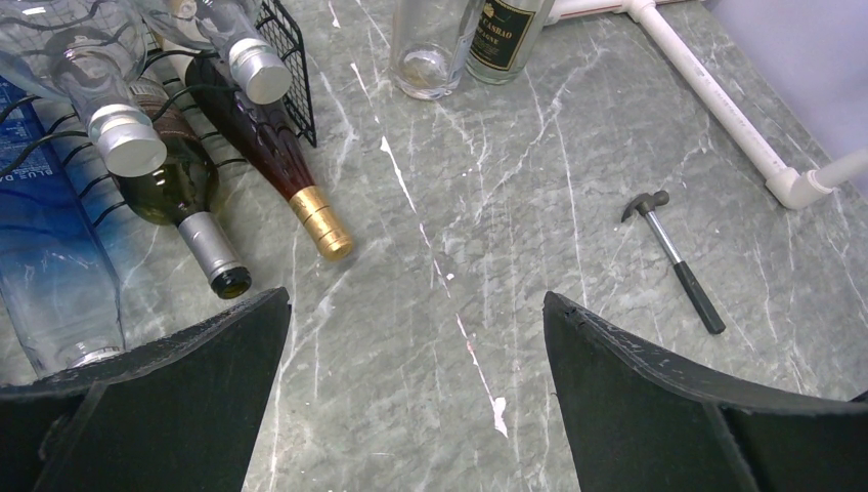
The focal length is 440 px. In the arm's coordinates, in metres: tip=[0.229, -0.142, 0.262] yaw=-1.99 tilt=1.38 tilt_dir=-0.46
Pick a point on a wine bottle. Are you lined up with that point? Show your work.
Wine bottle: pixel (167, 195)
Spot straight below the gripper: (366, 407)
Gap right in the picture ≈ -0.172 m
Gap up in the picture ≈ 0.142 m
Picture right, in the arm's axes = (cos(yaw), sin(yaw)) = (cos(-1.99), sin(-1.99)) = (-0.407, -0.913)
Picture up, in the arm's axes = (-sin(yaw), cos(yaw)) = (0.913, -0.407)
Move = gap right * picture right + gap up * picture up = -0.172 * (-0.407, -0.913) + 0.142 * (0.913, -0.407) = (0.200, 0.099) m
New position = tip + move = (0.229, -0.142) + (0.200, 0.099) = (0.429, -0.043) m
Distance to move = sqrt(0.200^2 + 0.099^2) = 0.223 m
Lined up (within 0.02 m)? 0.223 >= 0.02, so no
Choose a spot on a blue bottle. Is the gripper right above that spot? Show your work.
Blue bottle: pixel (58, 277)
Spot straight below the gripper: (366, 407)
Gap right in the picture ≈ -0.216 m
Gap up in the picture ≈ 0.064 m
Picture right, in the arm's axes = (cos(yaw), sin(yaw)) = (cos(-1.99), sin(-1.99)) = (-0.407, -0.913)
Picture up, in the arm's axes = (-sin(yaw), cos(yaw)) = (0.913, -0.407)
Move = gap right * picture right + gap up * picture up = -0.216 * (-0.407, -0.913) + 0.064 * (0.913, -0.407) = (0.146, 0.171) m
New position = tip + move = (0.229, -0.142) + (0.146, 0.171) = (0.375, 0.029) m
Distance to move = sqrt(0.146^2 + 0.171^2) = 0.225 m
Lined up (within 0.02 m)? 0.225 >= 0.02, so no
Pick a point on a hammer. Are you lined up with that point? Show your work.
Hammer: pixel (646, 202)
Spot straight below the gripper: (366, 407)
Gap right in the picture ≈ 0.294 m
Gap up in the picture ≈ 0.226 m
Picture right, in the arm's axes = (cos(yaw), sin(yaw)) = (cos(-1.99), sin(-1.99)) = (-0.407, -0.913)
Picture up, in the arm's axes = (-sin(yaw), cos(yaw)) = (0.913, -0.407)
Move = gap right * picture right + gap up * picture up = 0.294 * (-0.407, -0.913) + 0.226 * (0.913, -0.407) = (0.087, -0.360) m
New position = tip + move = (0.229, -0.142) + (0.087, -0.360) = (0.316, -0.502) m
Distance to move = sqrt(0.087^2 + (-0.360)^2) = 0.370 m
Lined up (within 0.02 m)? 0.370 >= 0.02, so no
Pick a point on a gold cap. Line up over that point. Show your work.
Gold cap: pixel (308, 204)
Spot straight below the gripper: (366, 407)
Gap right in the picture ≈ -0.065 m
Gap up in the picture ≈ 0.154 m
Picture right, in the arm's axes = (cos(yaw), sin(yaw)) = (cos(-1.99), sin(-1.99)) = (-0.407, -0.913)
Picture up, in the arm's axes = (-sin(yaw), cos(yaw)) = (0.913, -0.407)
Move = gap right * picture right + gap up * picture up = -0.065 * (-0.407, -0.913) + 0.154 * (0.913, -0.407) = (0.167, -0.003) m
New position = tip + move = (0.229, -0.142) + (0.167, -0.003) = (0.396, -0.145) m
Distance to move = sqrt(0.167^2 + (-0.003)^2) = 0.167 m
Lined up to begin with (within 0.02 m)? 0.167 >= 0.02, so no
